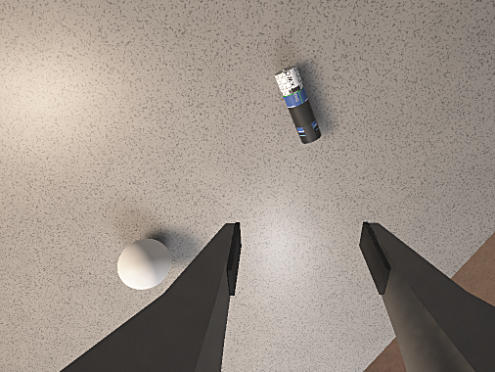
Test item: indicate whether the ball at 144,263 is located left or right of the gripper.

left

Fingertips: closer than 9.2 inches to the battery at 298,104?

yes

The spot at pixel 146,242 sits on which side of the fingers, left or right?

left

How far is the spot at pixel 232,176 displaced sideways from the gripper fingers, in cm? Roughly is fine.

5 to the left

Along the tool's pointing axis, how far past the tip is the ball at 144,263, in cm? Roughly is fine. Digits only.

15

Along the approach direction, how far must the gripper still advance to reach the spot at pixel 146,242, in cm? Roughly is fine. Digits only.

18

